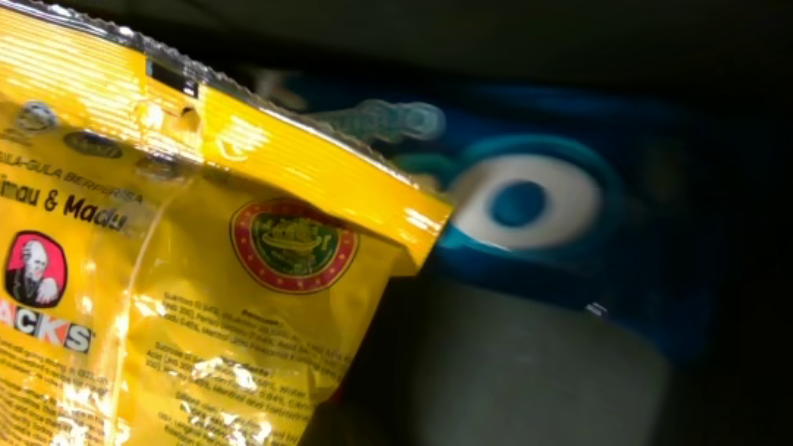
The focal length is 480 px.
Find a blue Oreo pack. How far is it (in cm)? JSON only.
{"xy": [573, 175], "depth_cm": 10.7}
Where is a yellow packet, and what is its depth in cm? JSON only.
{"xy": [203, 234], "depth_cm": 10.1}
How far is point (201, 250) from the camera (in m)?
0.10
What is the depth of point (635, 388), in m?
0.13
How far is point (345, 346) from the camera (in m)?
0.10
